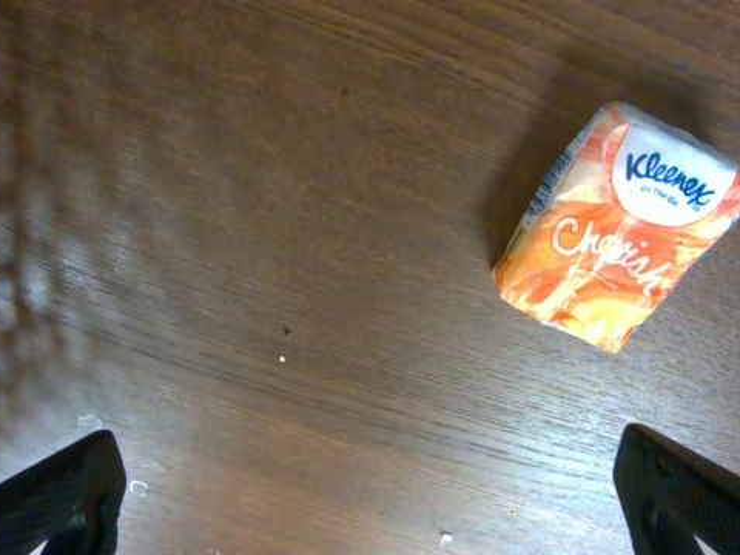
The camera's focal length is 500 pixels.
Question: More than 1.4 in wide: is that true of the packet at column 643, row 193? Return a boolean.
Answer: True

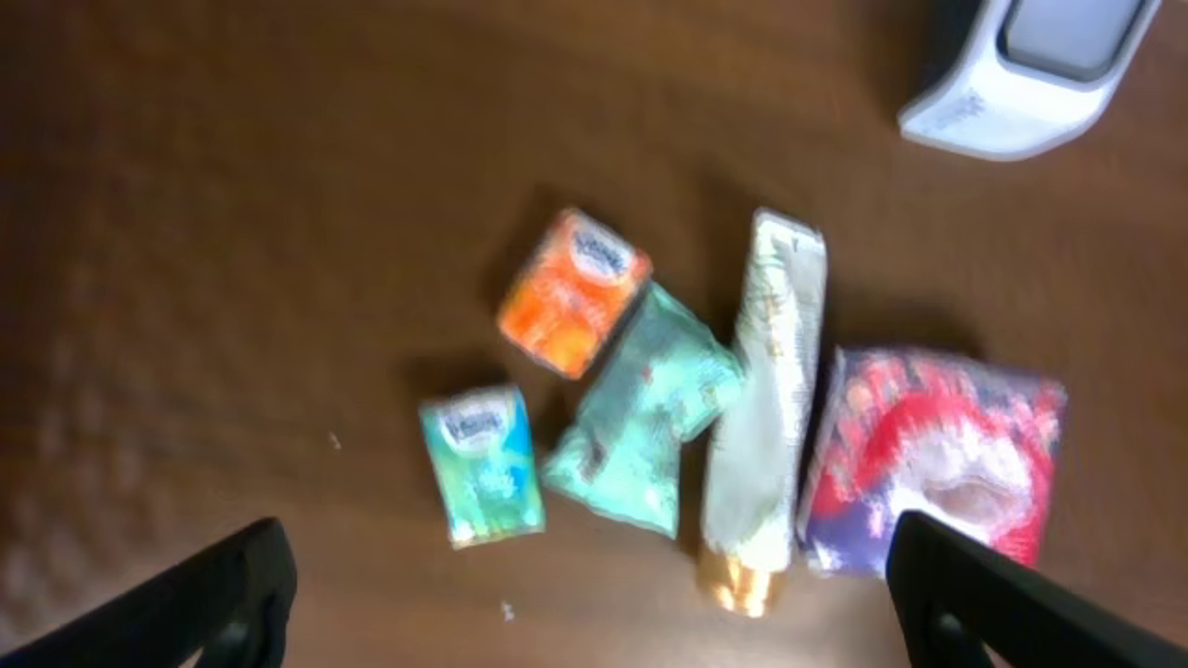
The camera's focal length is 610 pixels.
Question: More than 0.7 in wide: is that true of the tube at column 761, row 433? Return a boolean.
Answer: True

